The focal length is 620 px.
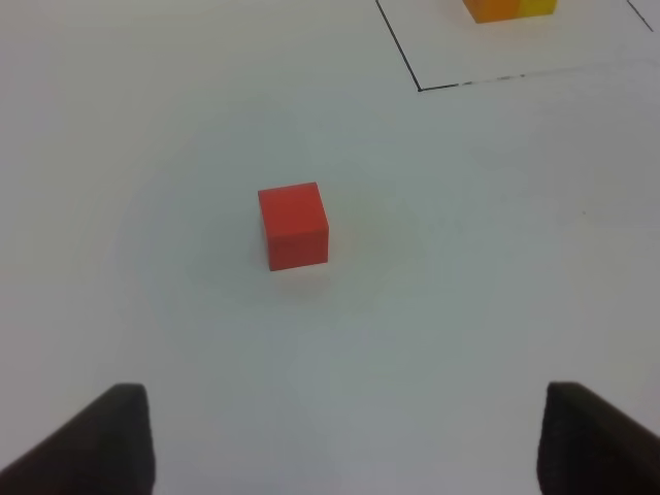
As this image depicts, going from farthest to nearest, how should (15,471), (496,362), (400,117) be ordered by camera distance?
(400,117), (496,362), (15,471)

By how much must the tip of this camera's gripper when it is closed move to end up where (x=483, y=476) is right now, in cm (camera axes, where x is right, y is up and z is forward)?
(7.8, -9.4, 22.3)

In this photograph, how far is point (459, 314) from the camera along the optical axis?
409mm

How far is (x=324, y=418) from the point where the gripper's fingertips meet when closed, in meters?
0.25

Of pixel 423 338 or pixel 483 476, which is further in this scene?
pixel 423 338

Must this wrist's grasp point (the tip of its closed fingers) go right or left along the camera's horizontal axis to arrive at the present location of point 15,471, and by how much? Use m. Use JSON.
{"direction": "left", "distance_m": 0.048}

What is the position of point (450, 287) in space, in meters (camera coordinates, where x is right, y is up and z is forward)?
(0.077, -0.024, 0.421)

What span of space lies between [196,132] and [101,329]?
18.5cm

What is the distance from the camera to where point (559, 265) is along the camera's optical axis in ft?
1.42

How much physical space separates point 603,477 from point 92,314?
364 millimetres

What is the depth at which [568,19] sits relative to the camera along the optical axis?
602mm

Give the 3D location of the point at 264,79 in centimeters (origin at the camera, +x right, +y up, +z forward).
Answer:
(-6.2, 14.9, 54.6)

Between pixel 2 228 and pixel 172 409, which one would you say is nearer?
pixel 172 409

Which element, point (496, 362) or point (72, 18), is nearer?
point (496, 362)

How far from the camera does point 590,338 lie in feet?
1.31

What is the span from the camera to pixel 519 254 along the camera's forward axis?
0.44m

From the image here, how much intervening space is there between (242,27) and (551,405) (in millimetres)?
544

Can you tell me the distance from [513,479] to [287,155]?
0.929 ft

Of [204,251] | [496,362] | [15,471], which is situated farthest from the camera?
[204,251]

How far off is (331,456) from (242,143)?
0.26 metres

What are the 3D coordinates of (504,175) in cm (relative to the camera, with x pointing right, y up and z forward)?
(13.0, 5.8, 48.2)

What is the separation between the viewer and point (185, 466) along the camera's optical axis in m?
0.35

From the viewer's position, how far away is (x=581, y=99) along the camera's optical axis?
1.752 feet

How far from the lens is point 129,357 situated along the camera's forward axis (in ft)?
1.27

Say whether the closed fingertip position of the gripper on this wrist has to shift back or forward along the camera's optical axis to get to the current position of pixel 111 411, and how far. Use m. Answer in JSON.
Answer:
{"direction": "back", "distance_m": 0.019}

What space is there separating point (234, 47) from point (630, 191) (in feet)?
1.17

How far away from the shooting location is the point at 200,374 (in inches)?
14.98
